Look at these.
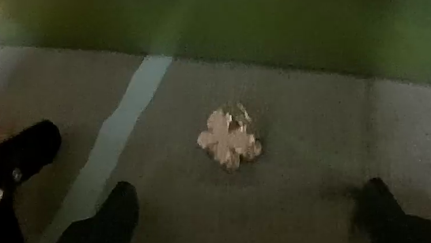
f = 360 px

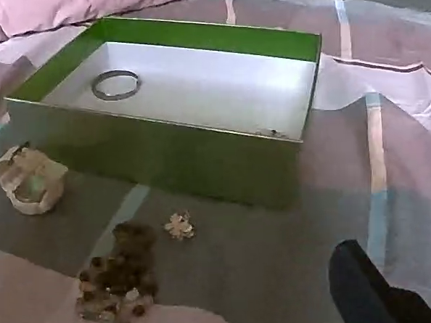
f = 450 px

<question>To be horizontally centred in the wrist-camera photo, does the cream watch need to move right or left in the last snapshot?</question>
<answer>Right.</answer>
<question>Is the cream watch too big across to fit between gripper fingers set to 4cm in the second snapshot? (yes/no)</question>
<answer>Yes.</answer>
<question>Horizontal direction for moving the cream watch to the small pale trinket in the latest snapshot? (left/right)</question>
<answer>Right.</answer>
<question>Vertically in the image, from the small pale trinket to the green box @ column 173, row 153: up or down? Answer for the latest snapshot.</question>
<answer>Up.</answer>
